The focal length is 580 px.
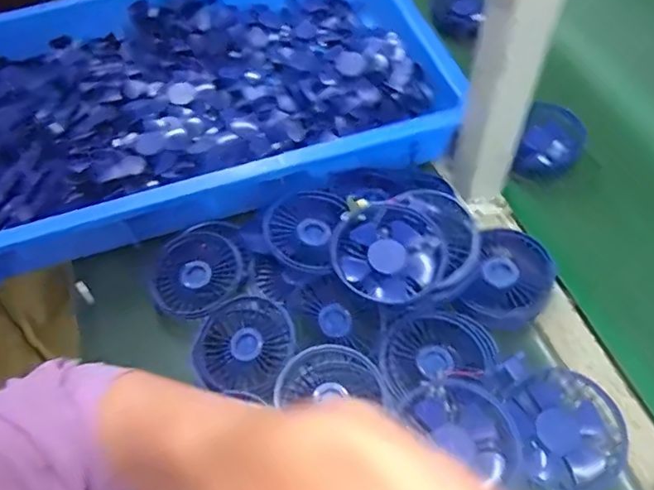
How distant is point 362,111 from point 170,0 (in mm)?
308

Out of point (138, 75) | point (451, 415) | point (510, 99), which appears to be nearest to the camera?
point (451, 415)

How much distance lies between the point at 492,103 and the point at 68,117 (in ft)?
1.399

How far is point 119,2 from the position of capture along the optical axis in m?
0.696

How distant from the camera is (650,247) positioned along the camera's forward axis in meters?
0.671

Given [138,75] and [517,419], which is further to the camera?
[138,75]

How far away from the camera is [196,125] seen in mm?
615

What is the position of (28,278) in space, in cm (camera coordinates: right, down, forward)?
(-44.4, 5.0, 83.0)

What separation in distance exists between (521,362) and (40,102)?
1.785ft

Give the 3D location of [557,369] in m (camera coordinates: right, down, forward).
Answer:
(0.181, 0.098, 0.470)

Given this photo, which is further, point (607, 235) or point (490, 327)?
point (607, 235)

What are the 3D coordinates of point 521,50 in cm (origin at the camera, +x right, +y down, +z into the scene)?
(14.4, -14.5, 43.6)

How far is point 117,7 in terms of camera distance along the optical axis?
70.1 centimetres

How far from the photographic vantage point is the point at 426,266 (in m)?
0.465

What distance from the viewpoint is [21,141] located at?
1.894 feet

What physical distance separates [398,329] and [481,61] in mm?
227

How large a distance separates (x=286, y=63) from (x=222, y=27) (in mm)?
93

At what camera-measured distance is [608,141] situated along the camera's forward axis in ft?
2.126

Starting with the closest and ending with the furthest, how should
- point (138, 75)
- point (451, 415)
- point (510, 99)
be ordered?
1. point (451, 415)
2. point (510, 99)
3. point (138, 75)

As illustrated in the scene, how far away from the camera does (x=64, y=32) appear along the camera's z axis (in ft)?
2.295

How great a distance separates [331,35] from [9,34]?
399mm

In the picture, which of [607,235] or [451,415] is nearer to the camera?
[451,415]

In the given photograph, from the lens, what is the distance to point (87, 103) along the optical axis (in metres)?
0.618
